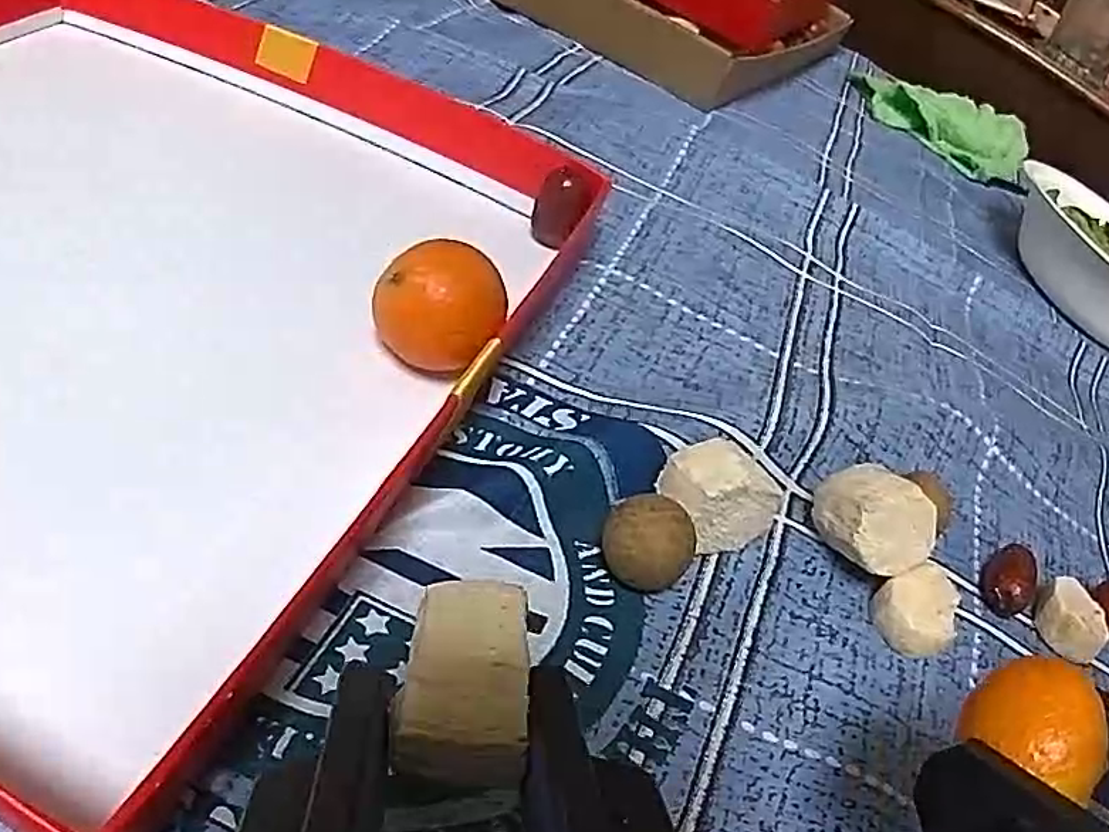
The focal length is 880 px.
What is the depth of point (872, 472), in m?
0.211
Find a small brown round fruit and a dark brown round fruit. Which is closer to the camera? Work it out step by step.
Small brown round fruit: at (643, 540), depth ~ 19.0 cm
Dark brown round fruit: at (1007, 578), depth ~ 21.7 cm
Comparison: 19.0 < 21.7
Closer to the camera: small brown round fruit
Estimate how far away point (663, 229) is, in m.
0.321
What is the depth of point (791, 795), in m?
0.170
